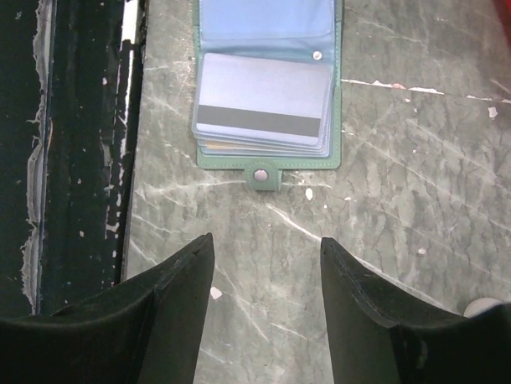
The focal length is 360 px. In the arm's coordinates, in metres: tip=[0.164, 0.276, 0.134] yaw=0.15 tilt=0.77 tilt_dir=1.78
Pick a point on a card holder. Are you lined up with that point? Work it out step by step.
Card holder: at (286, 31)
Going straight down, the gripper lands at: (281, 207)
Gap right in the image ~ 0.005 m
Gap up in the image ~ 0.124 m
Image right, in the arm's axes = (cos(yaw), sin(yaw)) = (cos(0.15), sin(0.15)) = (0.989, 0.149)
Image up, in the arm's axes = (-sin(yaw), cos(yaw)) = (-0.149, 0.989)
Move = gap right * image right + gap up * image up = 0.005 * (0.989, 0.149) + 0.124 * (-0.149, 0.989) = (-0.014, 0.123) m
Target = tip + move = (0.164, 0.276) + (-0.014, 0.123) = (0.150, 0.399) m
Distance to move = sqrt((-0.014)**2 + 0.123**2) = 0.124 m
Lined up (within 0.02 m)? 0.124 >= 0.02, so no
